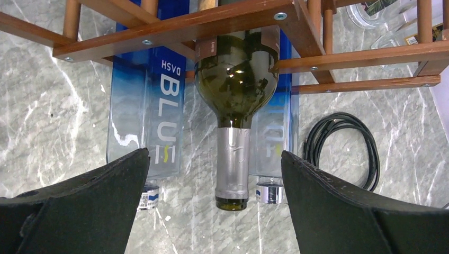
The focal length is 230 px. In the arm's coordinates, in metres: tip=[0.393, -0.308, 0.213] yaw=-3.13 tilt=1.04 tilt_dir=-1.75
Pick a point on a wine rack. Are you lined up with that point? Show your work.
Wine rack: at (295, 14)
Spot straight below the gripper: (179, 155)
Error right in the picture ~ 0.036 m
Error up in the picture ~ 0.082 m
Picture right, in the arm's axes = (cos(yaw), sin(yaw)) = (cos(-3.13), sin(-3.13)) = (-1.000, -0.012)
Picture up, in the arm's axes = (-sin(yaw), cos(yaw)) = (0.012, -1.000)
Move = error right * picture right + error up * picture up = 0.036 * (-1.000, -0.012) + 0.082 * (0.012, -1.000) = (-0.035, -0.082) m
Goal = tip + move = (0.393, -0.308) + (-0.035, -0.082) = (0.358, -0.390) m
Distance to move = sqrt((-0.035)**2 + (-0.082)**2) = 0.089 m
Lined up (within 0.02 m)? 0.089 >= 0.02, so no
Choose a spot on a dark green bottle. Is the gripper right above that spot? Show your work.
Dark green bottle: at (236, 81)
Spot straight below the gripper: (179, 155)
Error right in the picture ~ 0.022 m
Error up in the picture ~ 0.058 m
Picture right, in the arm's axes = (cos(yaw), sin(yaw)) = (cos(-3.13), sin(-3.13)) = (-1.000, -0.012)
Picture up, in the arm's axes = (-sin(yaw), cos(yaw)) = (0.012, -1.000)
Move = error right * picture right + error up * picture up = 0.022 * (-1.000, -0.012) + 0.058 * (0.012, -1.000) = (-0.021, -0.058) m
Goal = tip + move = (0.393, -0.308) + (-0.021, -0.058) = (0.372, -0.366) m
Distance to move = sqrt((-0.021)**2 + (-0.058)**2) = 0.062 m
Lined up (within 0.02 m)? 0.062 >= 0.02, so no
